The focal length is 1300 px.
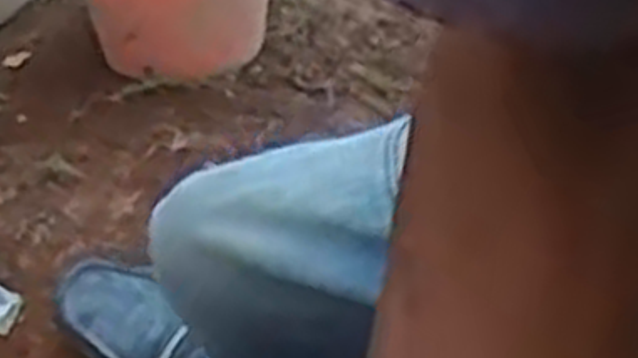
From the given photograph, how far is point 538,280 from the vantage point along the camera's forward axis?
0.292 m

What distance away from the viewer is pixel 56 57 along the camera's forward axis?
1.545 metres

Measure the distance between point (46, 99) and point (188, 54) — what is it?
166mm

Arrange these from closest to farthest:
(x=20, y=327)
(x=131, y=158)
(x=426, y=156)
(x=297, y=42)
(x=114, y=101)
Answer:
(x=426, y=156) < (x=20, y=327) < (x=131, y=158) < (x=114, y=101) < (x=297, y=42)

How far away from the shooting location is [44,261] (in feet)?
3.661

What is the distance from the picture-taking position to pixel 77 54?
60.63 inches

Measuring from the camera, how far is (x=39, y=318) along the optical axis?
1.067 meters

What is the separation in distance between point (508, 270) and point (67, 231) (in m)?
0.901

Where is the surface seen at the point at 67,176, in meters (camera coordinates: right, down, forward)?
(-0.243, -0.002, 1.256)

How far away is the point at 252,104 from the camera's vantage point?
1415 millimetres

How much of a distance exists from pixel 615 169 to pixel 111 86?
1194 millimetres

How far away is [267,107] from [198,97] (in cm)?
7.7

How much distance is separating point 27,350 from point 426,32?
2.654ft

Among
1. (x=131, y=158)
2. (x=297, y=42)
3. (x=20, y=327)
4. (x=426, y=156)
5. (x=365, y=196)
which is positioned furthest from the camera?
(x=297, y=42)

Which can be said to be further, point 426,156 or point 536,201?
point 426,156

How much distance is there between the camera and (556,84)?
0.988ft

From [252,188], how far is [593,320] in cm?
31.1

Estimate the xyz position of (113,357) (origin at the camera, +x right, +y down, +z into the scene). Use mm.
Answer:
(-162, 141, 1026)

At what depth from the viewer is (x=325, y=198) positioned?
56.1 centimetres

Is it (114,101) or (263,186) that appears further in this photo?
(114,101)

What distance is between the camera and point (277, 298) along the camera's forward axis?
54.3cm

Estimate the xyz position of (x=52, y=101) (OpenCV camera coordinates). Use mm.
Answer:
(-295, -86, 1439)

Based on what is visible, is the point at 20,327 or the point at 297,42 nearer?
the point at 20,327
